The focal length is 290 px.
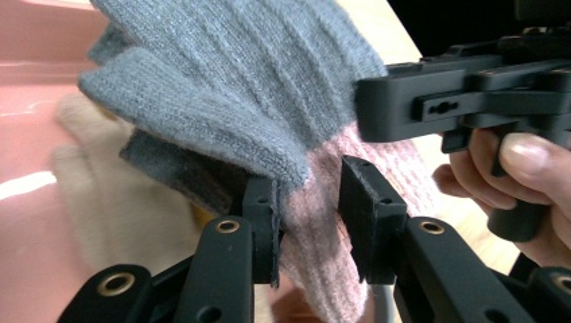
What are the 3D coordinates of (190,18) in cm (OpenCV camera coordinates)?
(-3.1, -4.7, 9.5)

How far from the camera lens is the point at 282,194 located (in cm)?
8.6

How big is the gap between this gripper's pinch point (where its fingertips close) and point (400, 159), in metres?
0.044

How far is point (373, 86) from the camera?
10.8cm

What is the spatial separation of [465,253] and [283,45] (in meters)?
0.090

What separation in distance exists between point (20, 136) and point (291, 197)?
0.194 metres

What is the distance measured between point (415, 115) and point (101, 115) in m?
0.197

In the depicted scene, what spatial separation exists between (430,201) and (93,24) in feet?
0.778

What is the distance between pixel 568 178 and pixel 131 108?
6.91 inches

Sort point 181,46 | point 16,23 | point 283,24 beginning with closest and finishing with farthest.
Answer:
point 181,46, point 283,24, point 16,23

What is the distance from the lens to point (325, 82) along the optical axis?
0.113 meters

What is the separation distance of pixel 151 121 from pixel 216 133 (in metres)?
0.023

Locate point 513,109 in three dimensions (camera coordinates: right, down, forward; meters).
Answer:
(0.085, -0.019, 0.108)

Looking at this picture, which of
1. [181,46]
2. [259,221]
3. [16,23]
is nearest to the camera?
[259,221]

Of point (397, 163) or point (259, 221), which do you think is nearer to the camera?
point (259, 221)

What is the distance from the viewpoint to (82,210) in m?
0.182

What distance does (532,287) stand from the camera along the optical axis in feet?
0.192

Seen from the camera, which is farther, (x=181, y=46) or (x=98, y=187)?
(x=98, y=187)

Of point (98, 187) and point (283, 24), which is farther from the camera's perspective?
point (98, 187)

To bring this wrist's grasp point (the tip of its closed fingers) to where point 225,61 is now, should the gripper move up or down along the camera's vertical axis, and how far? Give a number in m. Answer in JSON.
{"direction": "up", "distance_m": 0.041}

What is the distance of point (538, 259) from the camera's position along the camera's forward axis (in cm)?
18.3

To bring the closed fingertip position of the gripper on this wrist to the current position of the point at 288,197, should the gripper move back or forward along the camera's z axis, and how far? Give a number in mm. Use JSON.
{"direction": "back", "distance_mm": 28}

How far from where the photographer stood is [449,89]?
11.1 cm

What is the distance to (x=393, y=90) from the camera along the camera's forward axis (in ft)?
0.342

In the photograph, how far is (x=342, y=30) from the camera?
11.7 centimetres

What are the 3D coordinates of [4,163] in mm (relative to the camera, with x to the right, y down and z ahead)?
(-166, 1, 172)

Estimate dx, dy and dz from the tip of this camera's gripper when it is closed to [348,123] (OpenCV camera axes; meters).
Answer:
(0.015, -0.023, 0.004)
